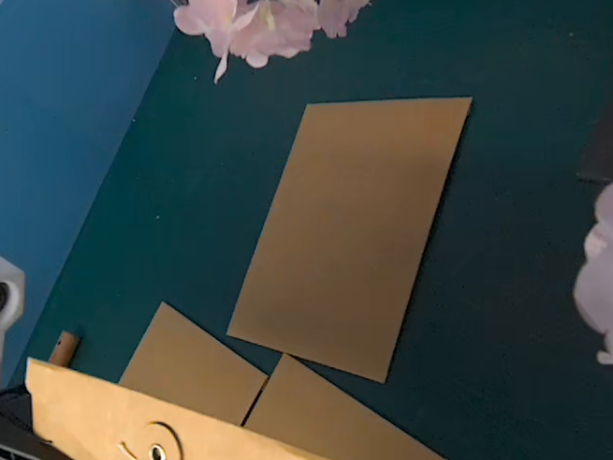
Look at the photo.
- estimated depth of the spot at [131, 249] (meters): 0.747
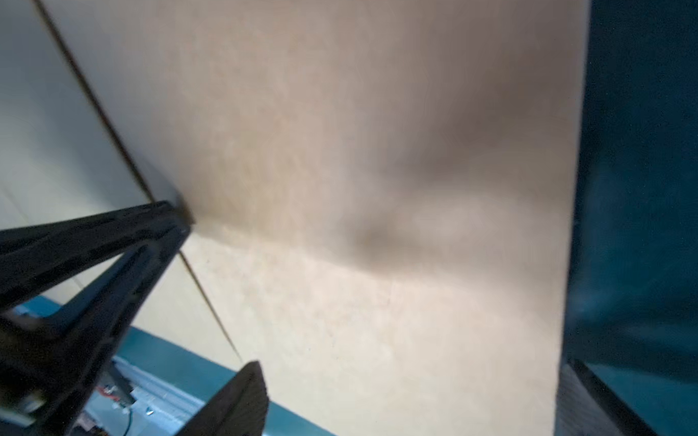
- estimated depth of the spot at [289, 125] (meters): 0.099
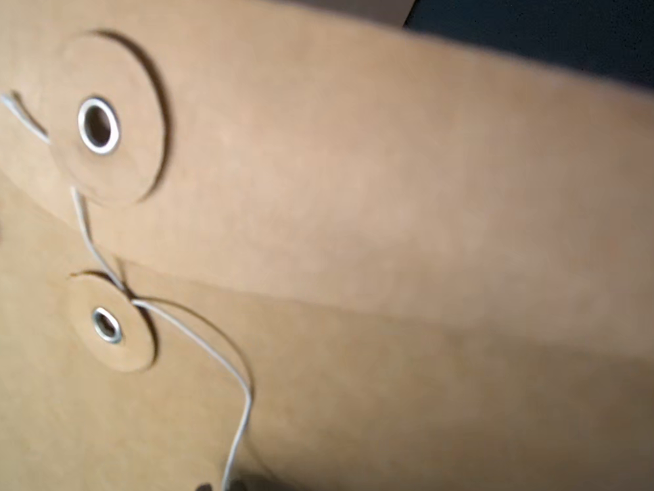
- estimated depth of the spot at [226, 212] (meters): 0.062
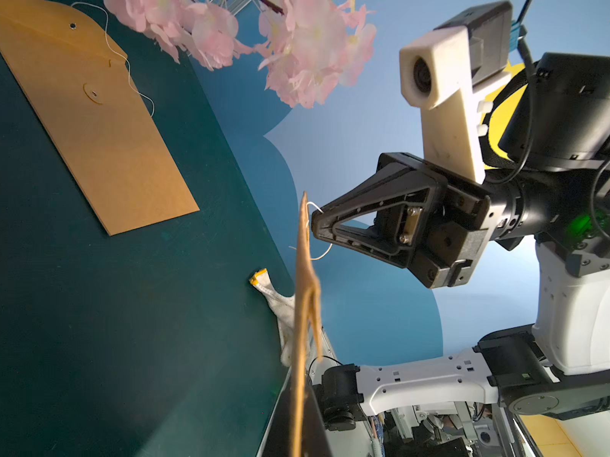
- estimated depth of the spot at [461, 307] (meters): 0.670
